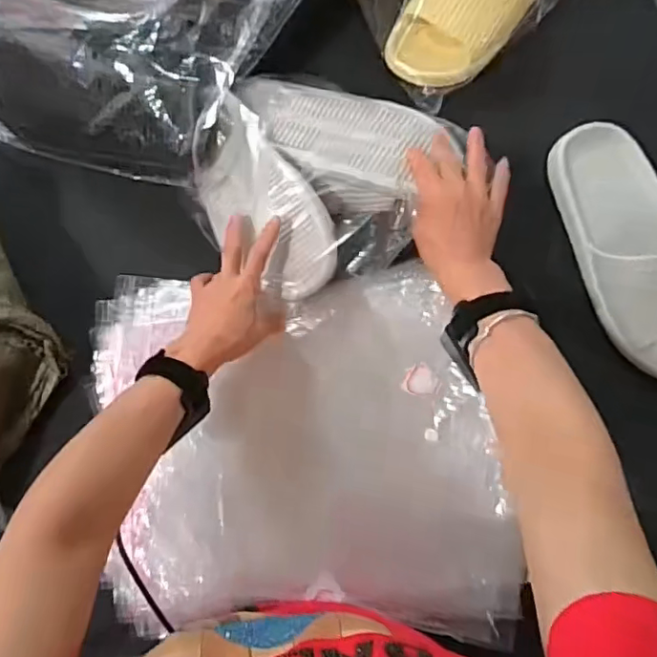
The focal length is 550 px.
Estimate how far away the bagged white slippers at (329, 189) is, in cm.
55.1
